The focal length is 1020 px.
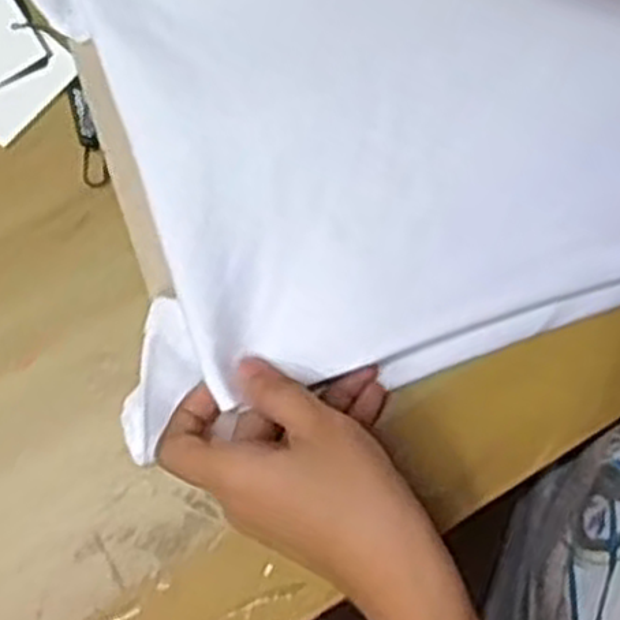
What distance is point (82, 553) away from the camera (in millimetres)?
420

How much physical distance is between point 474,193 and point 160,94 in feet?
0.45

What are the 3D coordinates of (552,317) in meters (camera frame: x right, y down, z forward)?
(0.100, 0.003, 0.422)

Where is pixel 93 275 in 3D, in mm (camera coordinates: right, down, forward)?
(-94, -16, 442)

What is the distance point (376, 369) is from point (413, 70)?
0.420ft

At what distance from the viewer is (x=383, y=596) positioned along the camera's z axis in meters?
0.35

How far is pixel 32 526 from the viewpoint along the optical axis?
1.387ft

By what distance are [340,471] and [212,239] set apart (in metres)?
0.11

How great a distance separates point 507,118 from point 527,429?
13.1 centimetres

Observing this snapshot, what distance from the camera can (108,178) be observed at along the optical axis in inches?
17.31

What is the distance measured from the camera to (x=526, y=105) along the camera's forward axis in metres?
0.43

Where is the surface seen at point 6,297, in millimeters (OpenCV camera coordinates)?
(-131, -6, 438)

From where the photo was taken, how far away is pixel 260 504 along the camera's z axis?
0.36 meters

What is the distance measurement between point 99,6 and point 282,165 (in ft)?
0.36

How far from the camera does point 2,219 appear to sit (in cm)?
44.2

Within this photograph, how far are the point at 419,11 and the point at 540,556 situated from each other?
242 mm

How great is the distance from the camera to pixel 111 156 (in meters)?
0.44

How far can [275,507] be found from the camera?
1.190 ft
